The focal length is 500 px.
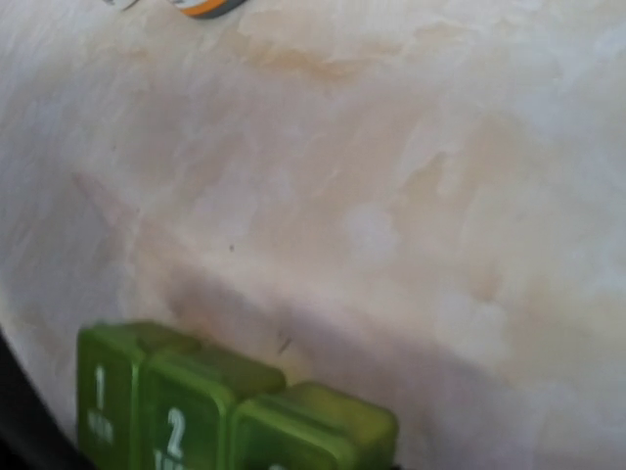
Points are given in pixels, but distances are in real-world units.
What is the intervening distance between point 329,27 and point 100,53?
147 millimetres

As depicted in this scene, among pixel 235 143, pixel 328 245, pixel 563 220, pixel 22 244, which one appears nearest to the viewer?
pixel 563 220

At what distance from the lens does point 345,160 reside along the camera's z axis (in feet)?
0.453

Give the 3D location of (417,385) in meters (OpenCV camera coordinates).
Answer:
(0.025, 0.034, 0.108)

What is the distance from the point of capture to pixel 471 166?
11.8cm

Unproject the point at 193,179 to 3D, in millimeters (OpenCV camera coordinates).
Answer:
(-40, -19, 170)

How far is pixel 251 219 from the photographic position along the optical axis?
0.490 feet

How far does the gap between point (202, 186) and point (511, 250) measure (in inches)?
4.02

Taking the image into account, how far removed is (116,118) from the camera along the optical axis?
21.1 centimetres

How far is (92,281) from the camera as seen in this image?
0.184m

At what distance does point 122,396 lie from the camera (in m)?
0.114

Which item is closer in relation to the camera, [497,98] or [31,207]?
[497,98]

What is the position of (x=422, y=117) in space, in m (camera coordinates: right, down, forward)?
(0.030, -0.031, 0.129)

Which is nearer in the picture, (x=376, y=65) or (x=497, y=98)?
(x=497, y=98)

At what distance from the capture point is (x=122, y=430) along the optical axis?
0.115m

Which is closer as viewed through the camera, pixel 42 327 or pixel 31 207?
pixel 42 327

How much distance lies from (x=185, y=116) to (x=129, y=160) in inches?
1.25

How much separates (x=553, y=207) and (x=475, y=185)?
19 mm

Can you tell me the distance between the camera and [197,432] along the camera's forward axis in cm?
9.9

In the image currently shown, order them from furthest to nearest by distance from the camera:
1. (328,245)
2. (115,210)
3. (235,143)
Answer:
(115,210) → (235,143) → (328,245)

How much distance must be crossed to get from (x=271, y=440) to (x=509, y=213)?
0.071 m

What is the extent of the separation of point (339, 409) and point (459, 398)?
2.7 cm

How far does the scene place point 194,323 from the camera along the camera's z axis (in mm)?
149
